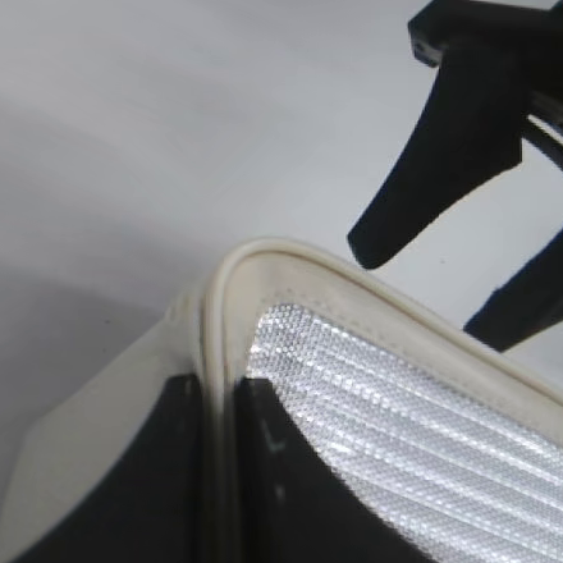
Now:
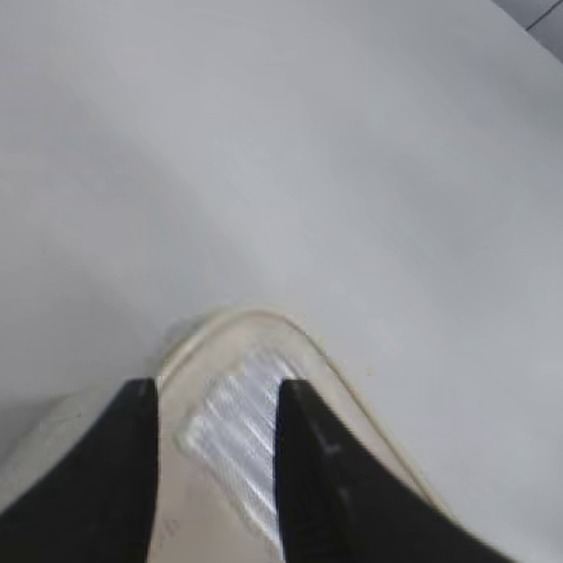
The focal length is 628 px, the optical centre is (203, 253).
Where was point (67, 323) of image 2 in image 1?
[31, 336]
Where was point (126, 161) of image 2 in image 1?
[33, 127]
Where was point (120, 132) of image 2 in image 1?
[15, 95]
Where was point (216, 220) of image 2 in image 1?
[161, 164]
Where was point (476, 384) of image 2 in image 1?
[484, 253]
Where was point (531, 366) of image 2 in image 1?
[527, 217]
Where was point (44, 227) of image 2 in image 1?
out of view
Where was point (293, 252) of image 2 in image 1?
[256, 175]
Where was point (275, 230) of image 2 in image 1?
[229, 157]
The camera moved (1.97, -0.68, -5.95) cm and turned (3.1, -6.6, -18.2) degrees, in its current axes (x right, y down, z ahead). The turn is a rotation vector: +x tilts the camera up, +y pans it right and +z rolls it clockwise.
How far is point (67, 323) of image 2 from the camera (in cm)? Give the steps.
In image 1: (31, 336)
Lens distortion: small
Without the rotation = (31, 336) rotated by (-3.1, 6.6, 18.2) degrees = (83, 322)
Disparity in x = 83 − 67 = 16 px
Pixels from centre = 83 − 203 = -120 px
Depth = (focal length × move right − pixels from centre × move ahead) ÷ disparity = (628 × 1.97 − (-120) × (-5.95)) ÷ 16 = (1237.16 − 714) ÷ 16 = 523.16 ÷ 16 = 32.7 cm
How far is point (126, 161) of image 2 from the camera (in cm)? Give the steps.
In image 1: (33, 127)
Lens distortion: small
Without the rotation = (33, 127) rotated by (-3.1, 6.6, 18.2) degrees = (150, 130)
Disparity in y = 130 − 161 = -31 px
Pixels from centre = 130 − 253 = -123 px
Depth = (focal length × move down − pixels from centre × move ahead) ÷ disparity = (628 × (-0.68) − (-123) × (-5.95)) ÷ (-31) = (-427.04 − 731.85) ÷ (-31) = -1158.89 ÷ (-31) = 37.4 cm
